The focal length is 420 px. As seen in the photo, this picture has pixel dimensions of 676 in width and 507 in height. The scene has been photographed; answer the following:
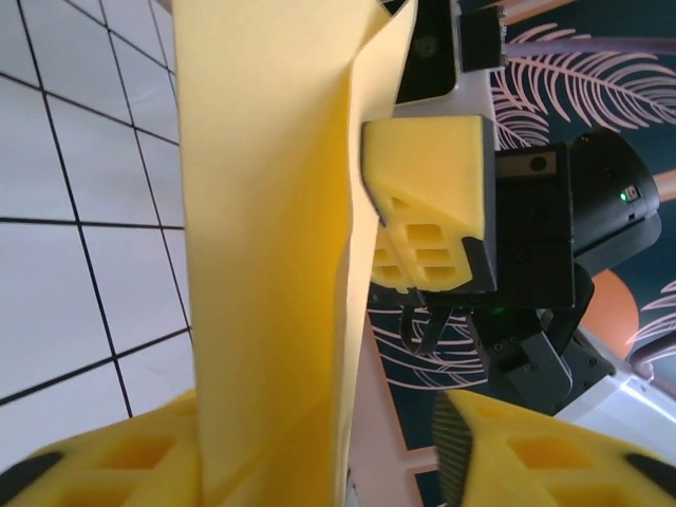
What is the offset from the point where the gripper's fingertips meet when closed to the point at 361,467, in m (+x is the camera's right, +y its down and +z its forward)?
(0.045, 0.350, 0.661)

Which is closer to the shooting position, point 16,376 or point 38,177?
point 16,376

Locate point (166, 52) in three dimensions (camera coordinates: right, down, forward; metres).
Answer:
(-0.208, -0.249, 0.507)

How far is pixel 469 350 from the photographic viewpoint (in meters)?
0.708

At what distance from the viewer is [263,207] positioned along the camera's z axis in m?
0.071

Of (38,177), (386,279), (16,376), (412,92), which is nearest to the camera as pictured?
(386,279)

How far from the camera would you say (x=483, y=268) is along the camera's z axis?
4.91 inches

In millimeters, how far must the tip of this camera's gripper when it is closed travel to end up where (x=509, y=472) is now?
42

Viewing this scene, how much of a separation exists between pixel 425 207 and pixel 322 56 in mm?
44

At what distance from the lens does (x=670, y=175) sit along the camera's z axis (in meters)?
0.604

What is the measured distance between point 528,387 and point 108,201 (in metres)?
0.333

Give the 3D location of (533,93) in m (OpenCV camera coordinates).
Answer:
(0.324, -0.266, 0.679)

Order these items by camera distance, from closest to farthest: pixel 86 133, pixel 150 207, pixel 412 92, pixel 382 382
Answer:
pixel 412 92 → pixel 86 133 → pixel 150 207 → pixel 382 382

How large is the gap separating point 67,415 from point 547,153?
0.962 feet

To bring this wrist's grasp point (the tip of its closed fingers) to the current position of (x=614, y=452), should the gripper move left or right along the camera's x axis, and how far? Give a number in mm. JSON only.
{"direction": "right", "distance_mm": 41}

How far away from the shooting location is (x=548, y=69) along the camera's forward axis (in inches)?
26.43

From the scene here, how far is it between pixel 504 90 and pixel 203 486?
29.92 inches

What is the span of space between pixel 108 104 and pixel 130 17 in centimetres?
14.5

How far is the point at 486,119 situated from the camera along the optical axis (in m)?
0.115

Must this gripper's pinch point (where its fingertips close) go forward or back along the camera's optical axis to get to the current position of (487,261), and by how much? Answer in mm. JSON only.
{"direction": "forward", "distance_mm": 27}

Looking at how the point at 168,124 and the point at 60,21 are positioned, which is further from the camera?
the point at 168,124

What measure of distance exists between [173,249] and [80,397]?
0.576 feet

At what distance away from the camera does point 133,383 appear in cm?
30.7

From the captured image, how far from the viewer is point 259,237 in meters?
0.071

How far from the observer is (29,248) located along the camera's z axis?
0.836 feet

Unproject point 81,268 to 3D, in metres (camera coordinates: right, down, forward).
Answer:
(-0.178, 0.009, 0.290)
